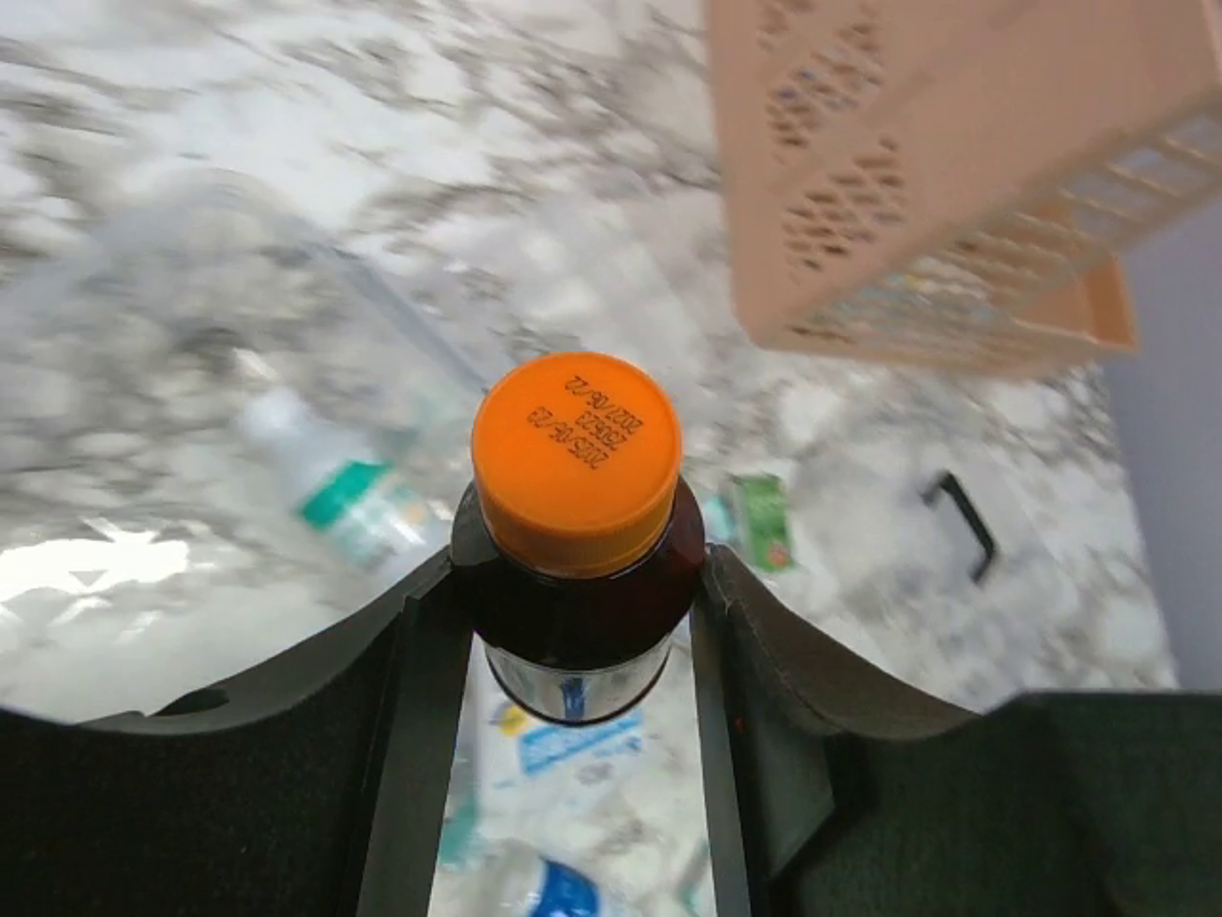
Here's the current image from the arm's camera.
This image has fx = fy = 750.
Which side of the white bottle seen at (340, 486) would I tap, right or left as seen in the image, to move it closer to the orange cap seen at (575, 440)?

left

Would pushing the white bottle seen at (340, 486) away from the orange cap seen at (575, 440) send it rightward in this image?

no

To make 'the white bottle seen at (340, 486) is ___ the camera than the orange cap seen at (575, 440)' false, which would you put in the blank, closer to or farther from?

closer to

